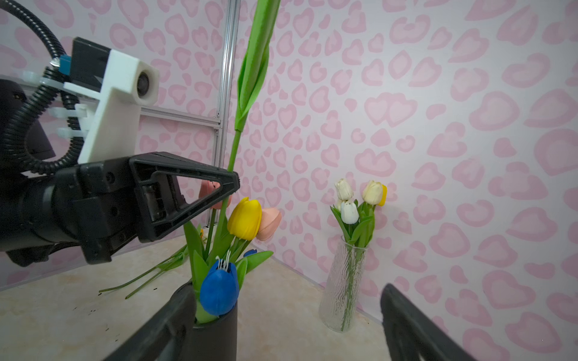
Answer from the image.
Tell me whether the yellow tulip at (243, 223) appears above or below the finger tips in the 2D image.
The yellow tulip at (243, 223) appears above the finger tips in the 2D image.

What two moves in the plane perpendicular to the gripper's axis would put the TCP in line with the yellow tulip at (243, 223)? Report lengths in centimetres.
In the gripper's frame, pointing the fingers straight at the yellow tulip at (243, 223) calls for a shift of 4.5 centimetres left and 5.0 centimetres down.

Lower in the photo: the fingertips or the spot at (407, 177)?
The fingertips are lower in the photo.

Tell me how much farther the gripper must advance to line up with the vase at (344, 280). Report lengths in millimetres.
The gripper's remaining advance to be level with the vase at (344, 280) is 249 millimetres.

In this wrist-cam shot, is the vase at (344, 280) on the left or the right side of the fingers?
For alignment with the vase at (344, 280), the direction of travel is right.

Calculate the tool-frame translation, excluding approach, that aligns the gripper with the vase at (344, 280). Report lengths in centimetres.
To center the vase at (344, 280) on the tool axis, the gripper moves 13.2 centimetres right and 30.2 centimetres down.

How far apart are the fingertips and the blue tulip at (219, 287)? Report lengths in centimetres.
Measured at the fingertips, my distance to the blue tulip at (219, 287) is 9.4 centimetres.

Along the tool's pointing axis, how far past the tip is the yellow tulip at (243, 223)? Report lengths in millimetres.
Ignoring sideways offset, the yellow tulip at (243, 223) is ahead of the fingertips along the gripper's axis by 116 millimetres.

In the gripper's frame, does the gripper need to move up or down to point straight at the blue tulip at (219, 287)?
In the end effector's frame, the vertical direction toward the blue tulip at (219, 287) is down.

